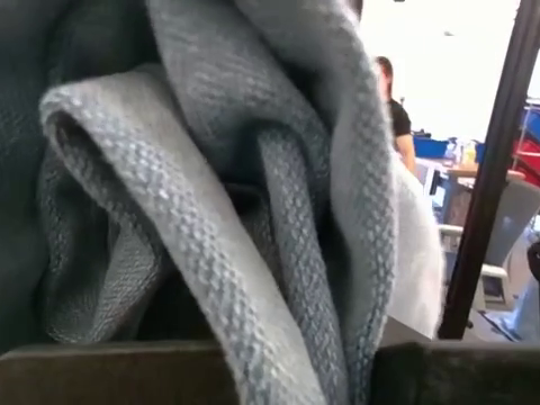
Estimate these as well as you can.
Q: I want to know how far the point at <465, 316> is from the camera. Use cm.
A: about 71.0 centimetres
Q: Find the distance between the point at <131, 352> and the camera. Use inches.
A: about 1.4 inches
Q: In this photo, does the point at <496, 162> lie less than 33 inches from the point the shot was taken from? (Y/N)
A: Y
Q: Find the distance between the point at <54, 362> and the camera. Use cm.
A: about 3.4 centimetres
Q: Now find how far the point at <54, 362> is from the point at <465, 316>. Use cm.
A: about 80.6 centimetres
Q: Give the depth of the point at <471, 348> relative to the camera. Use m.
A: about 0.036 metres
